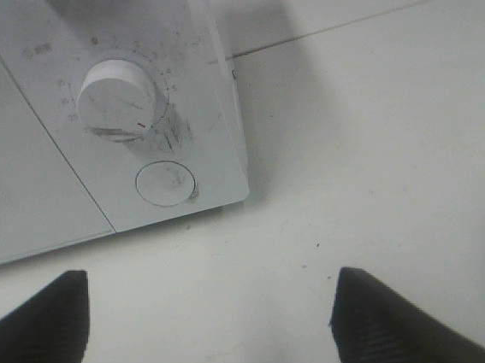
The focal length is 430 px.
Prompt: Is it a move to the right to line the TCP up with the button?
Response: no

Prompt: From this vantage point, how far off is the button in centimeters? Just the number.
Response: 25.8

